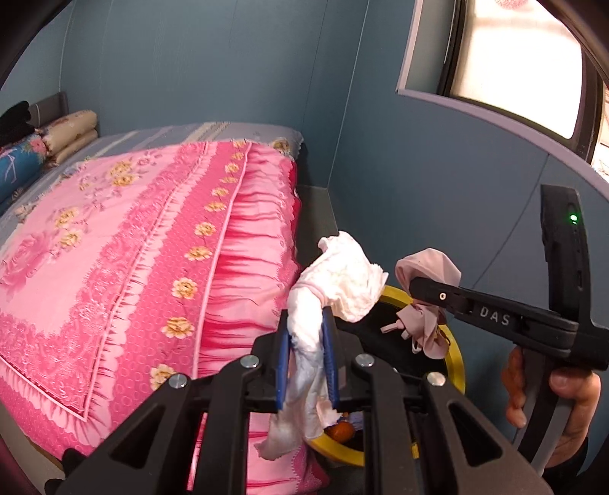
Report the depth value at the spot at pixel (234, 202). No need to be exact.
~60 cm.
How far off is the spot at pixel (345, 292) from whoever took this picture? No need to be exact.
~13 cm.
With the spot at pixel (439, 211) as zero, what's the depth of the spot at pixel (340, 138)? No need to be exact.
~103 cm.
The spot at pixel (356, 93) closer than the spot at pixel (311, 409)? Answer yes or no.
No.
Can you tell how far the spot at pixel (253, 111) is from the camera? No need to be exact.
~139 cm.
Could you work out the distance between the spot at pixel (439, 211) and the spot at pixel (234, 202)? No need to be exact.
~53 cm.
